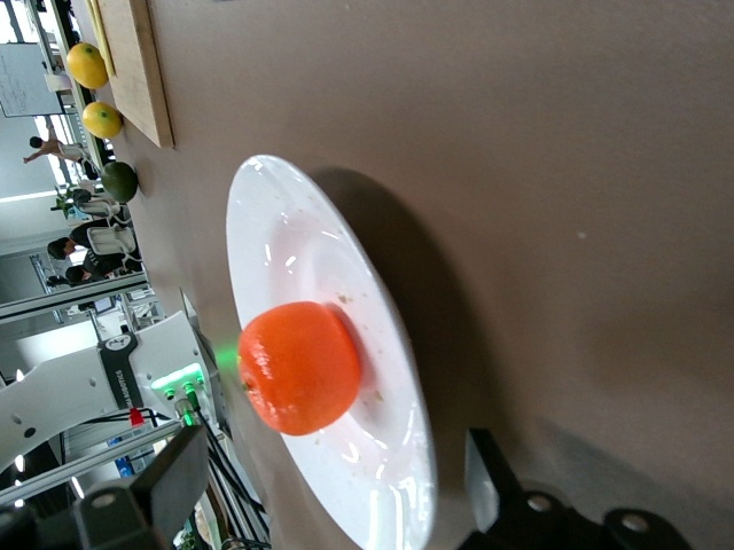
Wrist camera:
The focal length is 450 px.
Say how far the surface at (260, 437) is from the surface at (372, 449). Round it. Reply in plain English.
Around 32 centimeters.
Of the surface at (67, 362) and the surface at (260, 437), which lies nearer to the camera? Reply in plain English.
the surface at (260, 437)
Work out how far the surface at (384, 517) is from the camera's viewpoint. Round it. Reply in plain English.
It's about 21 centimeters away.
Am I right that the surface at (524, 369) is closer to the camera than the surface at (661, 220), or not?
no
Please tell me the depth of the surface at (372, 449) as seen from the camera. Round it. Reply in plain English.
It's about 22 centimeters away.
